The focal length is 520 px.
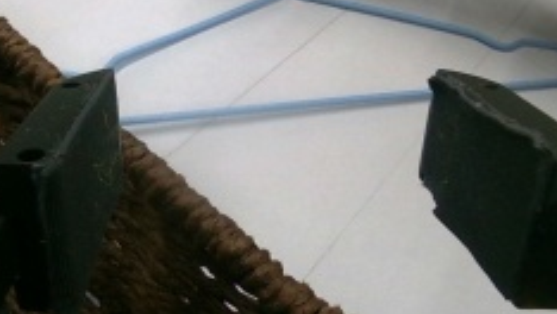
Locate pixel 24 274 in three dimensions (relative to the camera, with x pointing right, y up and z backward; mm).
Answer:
(-40, -18, -78)

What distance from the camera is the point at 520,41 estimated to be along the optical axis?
37.0 centimetres

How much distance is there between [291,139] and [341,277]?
8.1cm

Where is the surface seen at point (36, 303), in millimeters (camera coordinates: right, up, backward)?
(-39, -23, -80)

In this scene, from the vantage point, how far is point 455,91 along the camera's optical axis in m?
0.105

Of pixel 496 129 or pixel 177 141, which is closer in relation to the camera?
pixel 496 129

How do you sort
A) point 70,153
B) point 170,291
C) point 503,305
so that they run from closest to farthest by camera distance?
point 70,153 < point 170,291 < point 503,305

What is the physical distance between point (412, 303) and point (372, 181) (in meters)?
0.066

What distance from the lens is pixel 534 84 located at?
1.139ft

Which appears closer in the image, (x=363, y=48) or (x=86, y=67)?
(x=86, y=67)

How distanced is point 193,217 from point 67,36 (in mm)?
224

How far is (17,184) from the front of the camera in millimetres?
72

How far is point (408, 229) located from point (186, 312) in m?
0.152

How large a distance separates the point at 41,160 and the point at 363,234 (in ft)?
0.674

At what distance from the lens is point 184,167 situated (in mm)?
261

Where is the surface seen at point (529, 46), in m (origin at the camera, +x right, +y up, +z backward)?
(0.174, 0.077, -0.372)

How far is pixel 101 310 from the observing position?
209mm

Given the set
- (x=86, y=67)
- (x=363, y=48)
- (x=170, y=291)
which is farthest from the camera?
(x=363, y=48)

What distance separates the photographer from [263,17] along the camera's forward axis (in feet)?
1.107

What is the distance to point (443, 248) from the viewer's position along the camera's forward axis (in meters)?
0.265

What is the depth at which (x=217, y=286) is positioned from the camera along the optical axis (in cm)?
12.5

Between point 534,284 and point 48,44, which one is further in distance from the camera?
point 48,44

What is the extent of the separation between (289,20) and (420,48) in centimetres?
8.9
